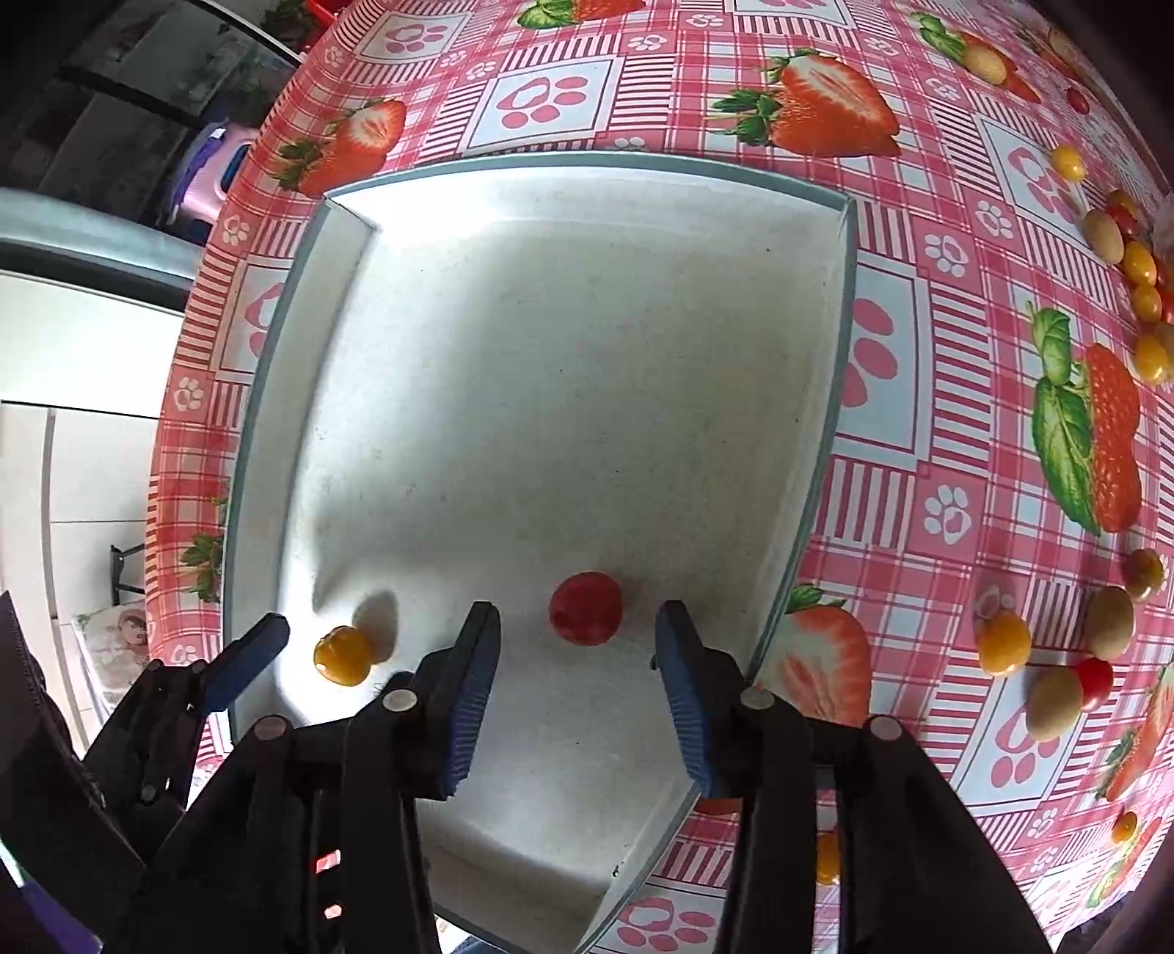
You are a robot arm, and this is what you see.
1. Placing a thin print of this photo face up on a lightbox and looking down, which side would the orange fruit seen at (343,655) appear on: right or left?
left
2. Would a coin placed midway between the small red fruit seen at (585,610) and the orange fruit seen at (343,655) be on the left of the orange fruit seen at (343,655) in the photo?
no
